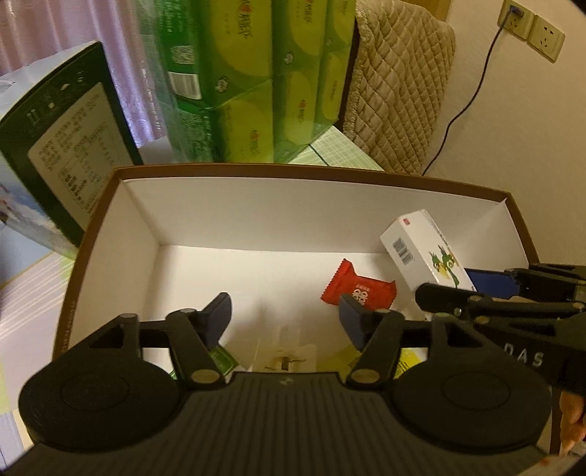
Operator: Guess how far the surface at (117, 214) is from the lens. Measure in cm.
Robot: About 18.1 cm.
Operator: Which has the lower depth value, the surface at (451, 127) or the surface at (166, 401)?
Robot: The surface at (166, 401).
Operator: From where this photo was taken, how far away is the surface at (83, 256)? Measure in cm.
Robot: About 14.1 cm.
